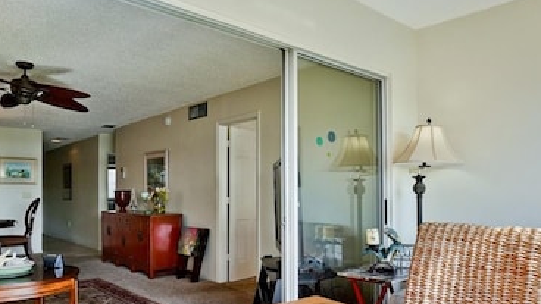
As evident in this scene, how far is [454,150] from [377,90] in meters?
0.80

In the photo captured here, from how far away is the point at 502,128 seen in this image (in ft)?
10.0

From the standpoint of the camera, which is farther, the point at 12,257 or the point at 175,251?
the point at 175,251

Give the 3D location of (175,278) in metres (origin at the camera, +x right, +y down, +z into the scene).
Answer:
(-1.18, 1.63, 5.55)

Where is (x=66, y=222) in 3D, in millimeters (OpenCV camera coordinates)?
(-4289, 1552, 9721)

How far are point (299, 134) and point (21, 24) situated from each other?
225cm

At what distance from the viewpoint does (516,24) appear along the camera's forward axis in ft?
10.0

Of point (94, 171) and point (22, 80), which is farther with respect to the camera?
point (94, 171)

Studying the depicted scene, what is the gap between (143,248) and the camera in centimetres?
575

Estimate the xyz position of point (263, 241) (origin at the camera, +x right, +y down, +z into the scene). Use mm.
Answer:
(-54, 967, 4568)

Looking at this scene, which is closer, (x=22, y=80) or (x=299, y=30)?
(x=299, y=30)

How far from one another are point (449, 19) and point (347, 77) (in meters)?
1.02

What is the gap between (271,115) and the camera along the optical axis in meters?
4.52

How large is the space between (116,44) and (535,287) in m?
3.60

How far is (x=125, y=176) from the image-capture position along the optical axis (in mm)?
7695

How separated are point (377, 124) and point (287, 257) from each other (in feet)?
4.61

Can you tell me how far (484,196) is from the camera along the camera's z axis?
3119 millimetres

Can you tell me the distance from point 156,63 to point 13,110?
3320 millimetres

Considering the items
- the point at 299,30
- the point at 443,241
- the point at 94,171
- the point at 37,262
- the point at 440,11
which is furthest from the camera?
the point at 94,171

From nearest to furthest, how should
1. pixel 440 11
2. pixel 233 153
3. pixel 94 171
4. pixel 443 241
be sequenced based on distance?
pixel 443 241, pixel 440 11, pixel 233 153, pixel 94 171

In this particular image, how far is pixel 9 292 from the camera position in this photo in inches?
118

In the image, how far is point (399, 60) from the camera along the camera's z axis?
354cm

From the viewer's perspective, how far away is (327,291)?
3.05 metres
